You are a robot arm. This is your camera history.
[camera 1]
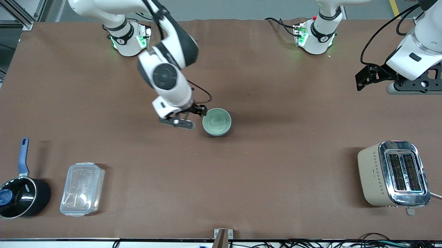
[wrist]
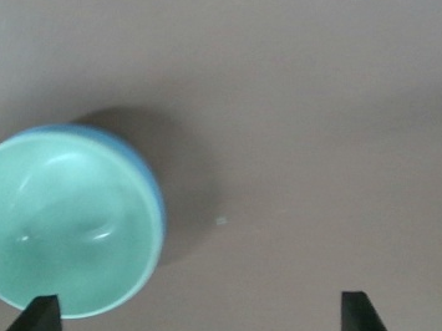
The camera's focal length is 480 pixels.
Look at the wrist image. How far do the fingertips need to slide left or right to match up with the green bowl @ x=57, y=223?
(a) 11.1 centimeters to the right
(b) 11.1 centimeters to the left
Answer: (b)
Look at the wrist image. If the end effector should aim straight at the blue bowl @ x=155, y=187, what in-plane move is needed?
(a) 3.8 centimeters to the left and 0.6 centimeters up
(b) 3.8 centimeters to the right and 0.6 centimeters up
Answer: (a)
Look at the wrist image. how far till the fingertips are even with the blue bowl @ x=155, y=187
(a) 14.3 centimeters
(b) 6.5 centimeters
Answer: (a)
